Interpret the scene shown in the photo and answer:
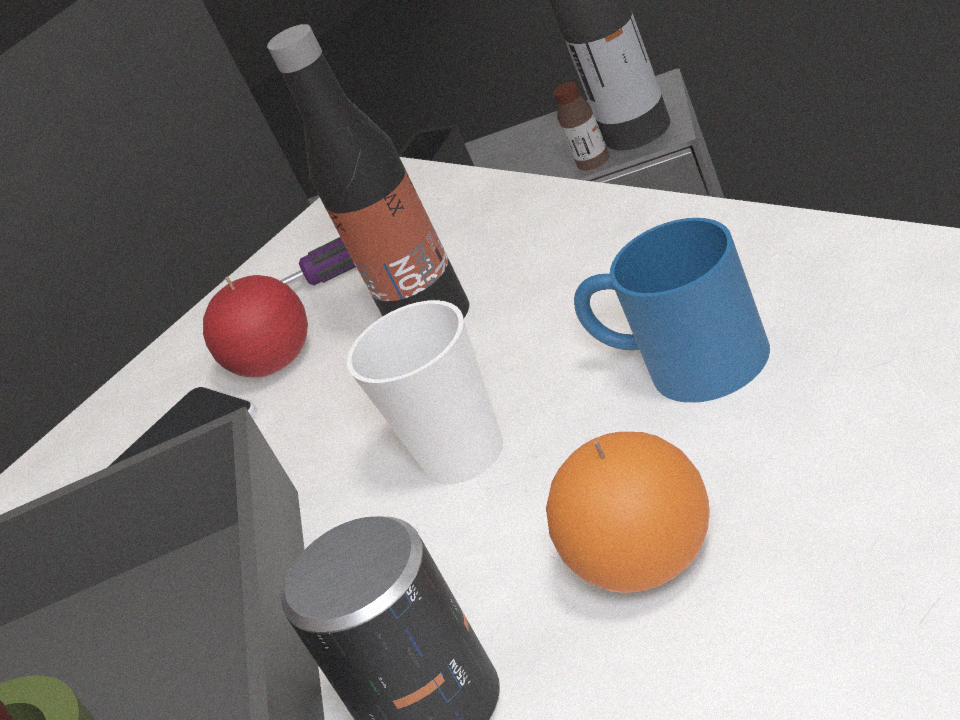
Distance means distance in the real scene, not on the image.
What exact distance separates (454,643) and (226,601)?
0.231 metres

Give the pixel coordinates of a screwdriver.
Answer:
(323, 264)

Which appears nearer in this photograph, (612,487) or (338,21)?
(612,487)

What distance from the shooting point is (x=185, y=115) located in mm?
1388

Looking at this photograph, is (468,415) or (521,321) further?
(521,321)

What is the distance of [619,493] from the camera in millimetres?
752

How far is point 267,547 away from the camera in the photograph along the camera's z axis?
0.850 metres

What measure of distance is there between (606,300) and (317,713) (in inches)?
14.01

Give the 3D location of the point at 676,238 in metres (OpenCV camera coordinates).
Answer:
(0.118, -0.073, 0.913)

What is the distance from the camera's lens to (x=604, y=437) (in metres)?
0.787

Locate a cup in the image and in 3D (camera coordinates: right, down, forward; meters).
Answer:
(432, 394), at (-0.027, 0.020, 0.878)

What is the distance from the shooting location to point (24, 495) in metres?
1.110

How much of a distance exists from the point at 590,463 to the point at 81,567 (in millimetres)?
381

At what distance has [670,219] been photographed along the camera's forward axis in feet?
3.501

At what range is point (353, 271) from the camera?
1.183 m

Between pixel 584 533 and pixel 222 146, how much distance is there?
0.779 m

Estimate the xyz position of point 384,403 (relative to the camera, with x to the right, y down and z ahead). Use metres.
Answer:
(-0.056, 0.025, 0.887)

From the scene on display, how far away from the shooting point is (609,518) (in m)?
0.751

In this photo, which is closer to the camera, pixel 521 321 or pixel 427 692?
pixel 427 692
